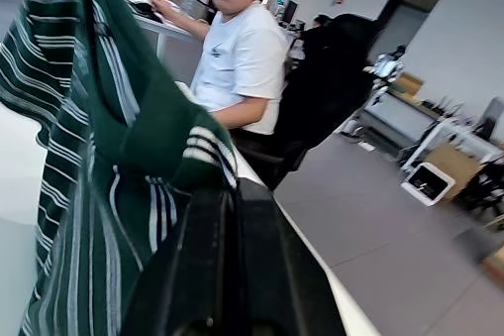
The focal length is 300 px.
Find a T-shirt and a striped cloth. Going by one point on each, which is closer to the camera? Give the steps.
T-shirt: at (244, 53), depth ≈ 94.4 cm
Striped cloth: at (132, 149), depth ≈ 10.2 cm
Depths: 10.2 < 94.4
Closer to the camera: striped cloth
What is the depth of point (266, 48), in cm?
93.5
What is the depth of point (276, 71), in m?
0.948
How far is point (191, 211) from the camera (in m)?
0.072
